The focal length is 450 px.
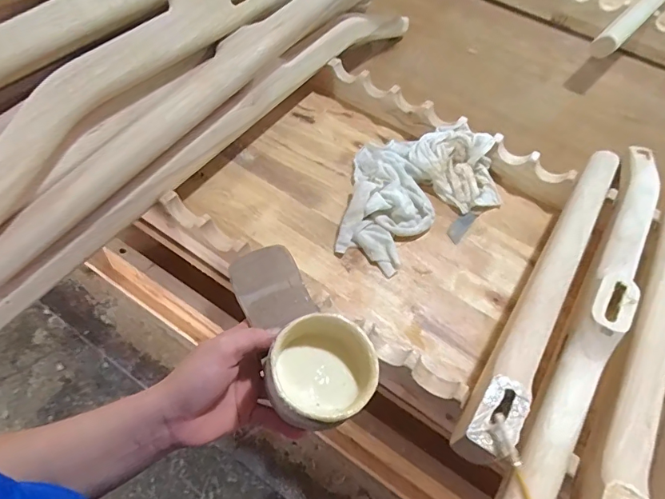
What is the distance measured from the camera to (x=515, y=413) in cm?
34.7

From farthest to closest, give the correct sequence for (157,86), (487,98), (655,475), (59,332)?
(59,332) → (487,98) → (157,86) → (655,475)

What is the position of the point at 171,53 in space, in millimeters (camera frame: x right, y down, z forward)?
(-171, -207, 462)

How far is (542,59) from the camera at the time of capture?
841mm

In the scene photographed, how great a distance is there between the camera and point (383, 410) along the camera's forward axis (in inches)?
20.89

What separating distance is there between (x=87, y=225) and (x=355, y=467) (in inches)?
16.83

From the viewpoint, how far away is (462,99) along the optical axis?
75.8 cm

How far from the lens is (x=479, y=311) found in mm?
508

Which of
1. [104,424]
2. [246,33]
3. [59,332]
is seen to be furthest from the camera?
[59,332]

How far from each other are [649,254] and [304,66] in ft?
1.523

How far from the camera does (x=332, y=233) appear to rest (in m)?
0.541

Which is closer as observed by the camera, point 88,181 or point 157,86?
point 88,181

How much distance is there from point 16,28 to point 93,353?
112.1cm

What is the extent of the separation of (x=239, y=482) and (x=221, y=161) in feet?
3.264

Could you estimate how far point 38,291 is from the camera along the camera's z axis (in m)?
0.390

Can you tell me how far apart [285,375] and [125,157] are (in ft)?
0.836

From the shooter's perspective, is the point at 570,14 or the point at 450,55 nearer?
the point at 450,55

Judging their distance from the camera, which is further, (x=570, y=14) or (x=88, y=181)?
(x=570, y=14)

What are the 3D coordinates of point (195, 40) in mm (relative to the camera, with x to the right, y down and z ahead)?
(-154, -234, 492)

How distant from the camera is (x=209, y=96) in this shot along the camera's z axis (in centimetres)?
48.0

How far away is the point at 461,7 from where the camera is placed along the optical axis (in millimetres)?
894

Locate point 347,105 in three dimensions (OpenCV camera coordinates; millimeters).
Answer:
(20, -210, 661)

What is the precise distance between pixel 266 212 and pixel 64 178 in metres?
0.222
